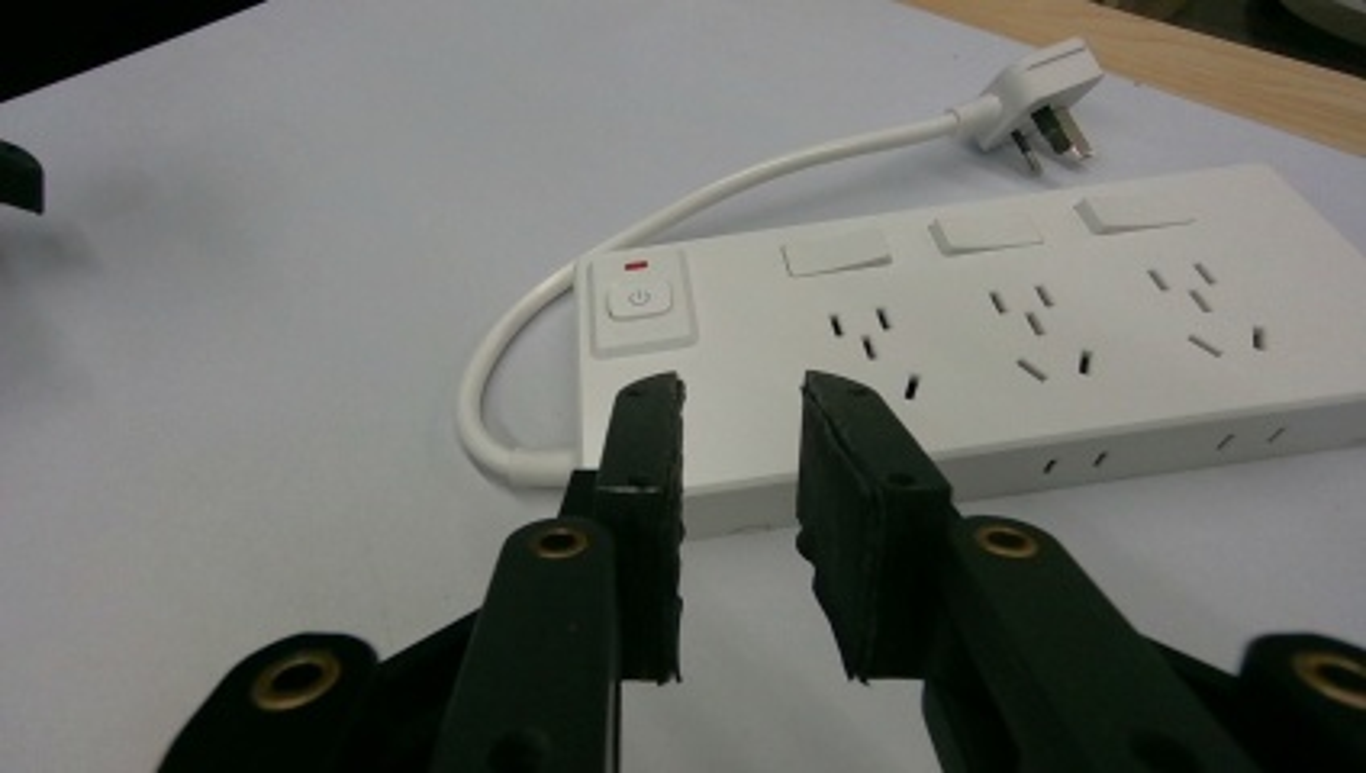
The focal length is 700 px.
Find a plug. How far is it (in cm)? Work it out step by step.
Pixel: (1051, 78)
Edge pixels: (966, 135), (1085, 95)
Apparent size = √((1085 - 966)² + (135 - 95)²) = 126 px
True size ≈ 4.6 cm
Depth = focal length × true size / apparent size = 700 × 4.6 / 126 = 25.6 cm
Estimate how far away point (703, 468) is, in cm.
16.6
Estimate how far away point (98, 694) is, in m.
0.170
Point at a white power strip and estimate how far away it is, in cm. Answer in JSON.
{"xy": [1106, 330], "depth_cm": 17.9}
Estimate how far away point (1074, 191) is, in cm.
21.2
